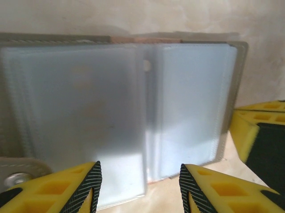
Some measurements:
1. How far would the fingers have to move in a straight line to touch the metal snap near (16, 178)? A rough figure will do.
6 centimetres
